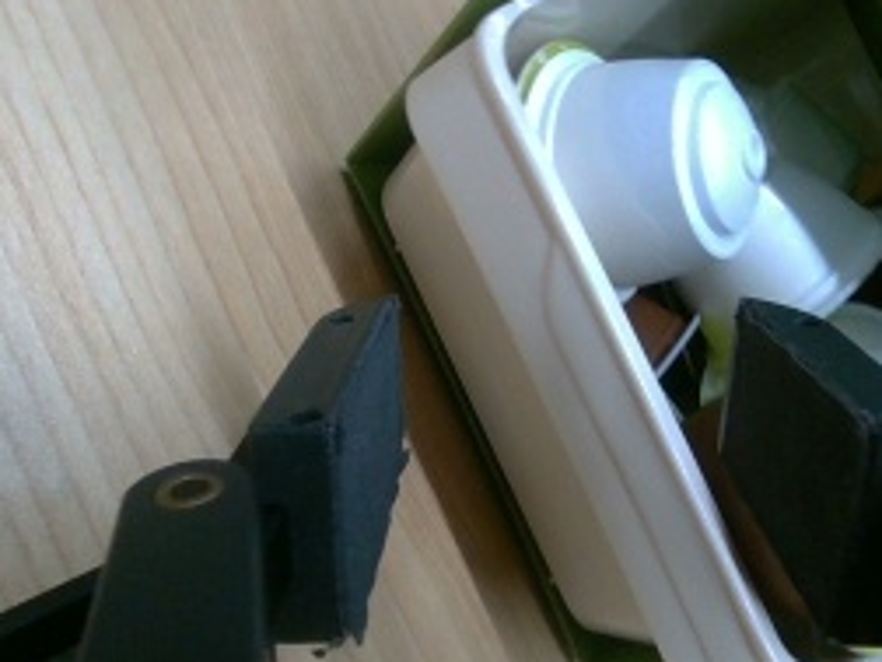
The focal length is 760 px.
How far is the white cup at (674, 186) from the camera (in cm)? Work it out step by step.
Actual size ≈ 4.2 cm
Edges: (612, 61), (712, 261)
Size in the image = √((712 - 612)² + (261 - 61)²) = 224 px
Depth = focal length · actual size / size in the image = 760 · 4.2 / 224 = 14.2 cm
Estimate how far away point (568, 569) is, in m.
0.169
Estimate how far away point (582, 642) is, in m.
0.180
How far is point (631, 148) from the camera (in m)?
0.134
